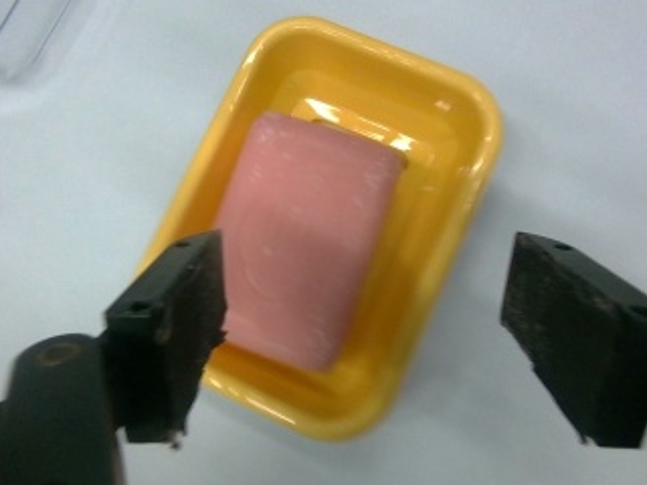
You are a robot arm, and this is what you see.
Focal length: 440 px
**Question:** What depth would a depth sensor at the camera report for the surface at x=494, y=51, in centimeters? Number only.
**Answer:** 18.6

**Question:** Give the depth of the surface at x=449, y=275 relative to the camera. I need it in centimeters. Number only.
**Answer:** 17.6

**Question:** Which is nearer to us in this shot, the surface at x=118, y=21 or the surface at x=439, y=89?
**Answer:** surface at x=439, y=89

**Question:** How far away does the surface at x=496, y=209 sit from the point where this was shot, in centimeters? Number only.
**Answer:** 17.8

